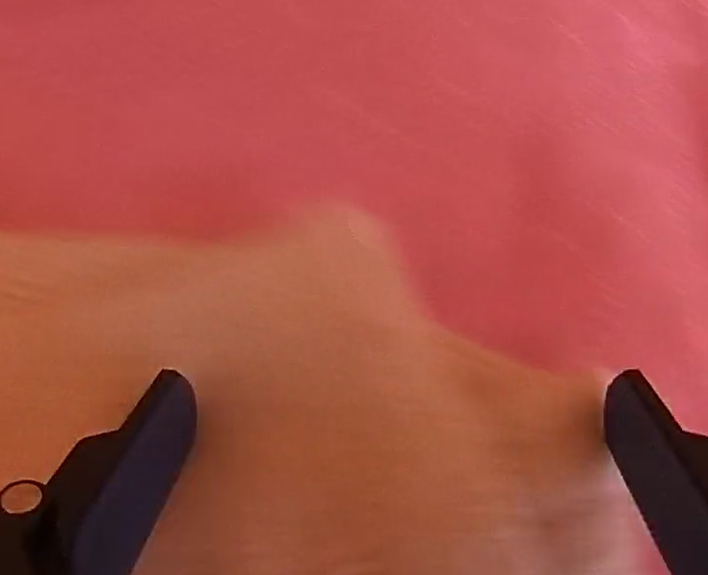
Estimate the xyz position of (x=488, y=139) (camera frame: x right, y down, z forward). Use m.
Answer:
(0.052, -0.057, 0.224)

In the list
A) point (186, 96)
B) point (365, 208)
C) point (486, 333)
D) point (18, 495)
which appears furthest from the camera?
point (186, 96)

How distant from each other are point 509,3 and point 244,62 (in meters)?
0.158

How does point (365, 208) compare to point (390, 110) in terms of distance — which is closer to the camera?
point (365, 208)

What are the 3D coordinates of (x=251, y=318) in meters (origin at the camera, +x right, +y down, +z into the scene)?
(-0.025, 0.008, 0.143)

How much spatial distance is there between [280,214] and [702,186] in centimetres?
17.1

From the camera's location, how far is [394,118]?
22.6 cm

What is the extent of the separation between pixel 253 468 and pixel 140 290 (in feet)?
0.190

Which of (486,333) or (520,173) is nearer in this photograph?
(486,333)

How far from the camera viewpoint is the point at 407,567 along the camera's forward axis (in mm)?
109

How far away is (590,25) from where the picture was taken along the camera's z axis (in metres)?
0.297

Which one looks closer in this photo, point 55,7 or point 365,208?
point 365,208

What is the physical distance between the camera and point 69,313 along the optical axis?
0.144m

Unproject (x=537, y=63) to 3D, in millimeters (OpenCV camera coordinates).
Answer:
(88, -107, 263)

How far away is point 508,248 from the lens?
0.190 meters

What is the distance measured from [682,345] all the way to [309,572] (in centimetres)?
13.1

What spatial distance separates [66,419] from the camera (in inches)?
4.88

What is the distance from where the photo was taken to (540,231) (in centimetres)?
19.5

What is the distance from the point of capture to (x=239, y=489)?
0.119m

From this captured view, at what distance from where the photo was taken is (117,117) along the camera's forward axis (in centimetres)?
21.4

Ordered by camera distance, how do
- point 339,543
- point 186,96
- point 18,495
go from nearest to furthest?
point 18,495
point 339,543
point 186,96

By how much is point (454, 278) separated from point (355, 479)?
8.0cm
